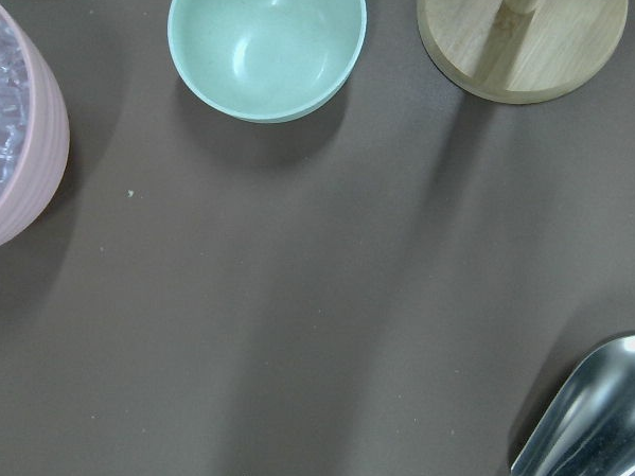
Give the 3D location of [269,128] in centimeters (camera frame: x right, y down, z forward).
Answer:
(-3.7, -8.5, 38.0)

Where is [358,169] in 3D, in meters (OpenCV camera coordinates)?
(0.031, -0.052, 0.369)

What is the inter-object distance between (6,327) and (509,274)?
0.386 meters

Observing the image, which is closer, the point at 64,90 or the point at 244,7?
the point at 244,7

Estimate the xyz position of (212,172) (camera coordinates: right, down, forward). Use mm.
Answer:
(-81, -51, 381)

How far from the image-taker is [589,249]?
13.63 inches

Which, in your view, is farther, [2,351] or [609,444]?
[2,351]

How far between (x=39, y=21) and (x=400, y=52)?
300 mm

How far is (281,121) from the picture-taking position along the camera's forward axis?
0.343 metres

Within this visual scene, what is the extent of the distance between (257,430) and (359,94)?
0.263 metres

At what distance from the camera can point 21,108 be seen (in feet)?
1.145

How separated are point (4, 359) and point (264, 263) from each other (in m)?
0.219

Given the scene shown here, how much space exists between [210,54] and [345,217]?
6.15 inches

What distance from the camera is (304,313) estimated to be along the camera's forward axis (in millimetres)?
363

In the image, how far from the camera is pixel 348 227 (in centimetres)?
36.6

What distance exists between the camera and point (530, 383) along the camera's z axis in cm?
34.2

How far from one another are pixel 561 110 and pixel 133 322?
357mm

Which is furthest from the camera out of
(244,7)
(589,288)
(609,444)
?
(244,7)

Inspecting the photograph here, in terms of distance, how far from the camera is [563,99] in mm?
358

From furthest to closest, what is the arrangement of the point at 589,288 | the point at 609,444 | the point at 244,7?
the point at 244,7, the point at 589,288, the point at 609,444

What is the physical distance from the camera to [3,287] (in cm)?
39.0

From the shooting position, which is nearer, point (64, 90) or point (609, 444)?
point (609, 444)

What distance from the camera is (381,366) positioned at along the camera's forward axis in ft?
1.161
